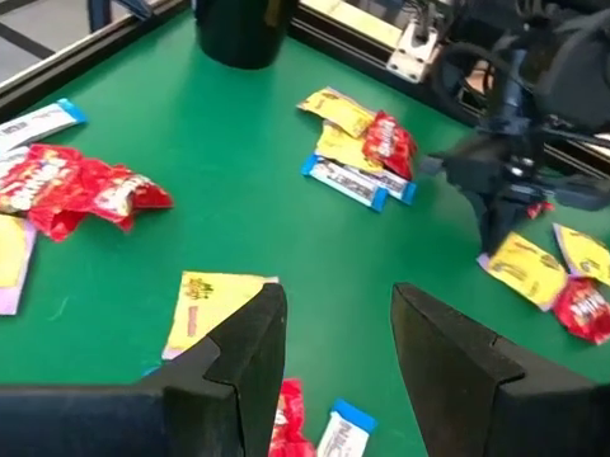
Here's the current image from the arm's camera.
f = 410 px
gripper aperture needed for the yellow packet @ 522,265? approx. 7 cm
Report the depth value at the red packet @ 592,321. approx. 42 cm
